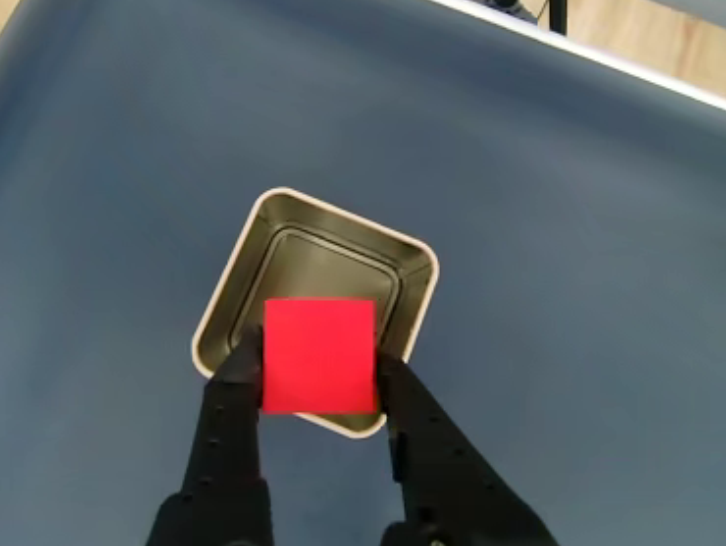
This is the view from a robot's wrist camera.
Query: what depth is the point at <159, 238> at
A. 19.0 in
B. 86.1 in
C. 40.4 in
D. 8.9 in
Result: D.
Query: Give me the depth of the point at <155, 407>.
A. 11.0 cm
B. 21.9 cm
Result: B.
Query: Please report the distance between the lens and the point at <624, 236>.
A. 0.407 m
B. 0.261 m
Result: B.
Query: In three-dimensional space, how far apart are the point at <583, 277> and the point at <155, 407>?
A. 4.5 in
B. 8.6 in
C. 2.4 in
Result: B.
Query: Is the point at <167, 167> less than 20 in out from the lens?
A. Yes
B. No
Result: A.
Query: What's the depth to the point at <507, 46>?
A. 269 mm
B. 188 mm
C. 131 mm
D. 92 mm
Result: A.
